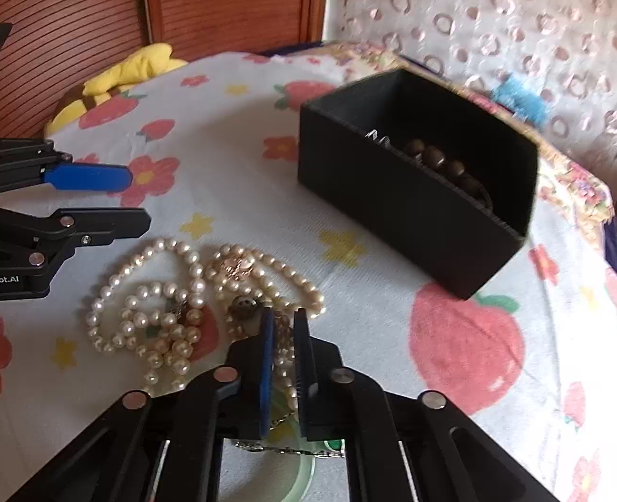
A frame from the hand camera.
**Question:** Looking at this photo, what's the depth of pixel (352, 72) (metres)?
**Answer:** 0.906 m, roughly.

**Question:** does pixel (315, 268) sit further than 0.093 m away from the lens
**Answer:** Yes.

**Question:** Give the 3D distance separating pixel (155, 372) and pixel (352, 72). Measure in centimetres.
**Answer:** 108.2 cm

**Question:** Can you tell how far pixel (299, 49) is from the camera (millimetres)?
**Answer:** Its depth is about 937 mm.

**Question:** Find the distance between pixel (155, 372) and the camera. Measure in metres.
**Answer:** It's roughly 0.110 m from the lens.

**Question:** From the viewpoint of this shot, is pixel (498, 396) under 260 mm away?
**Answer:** Yes.

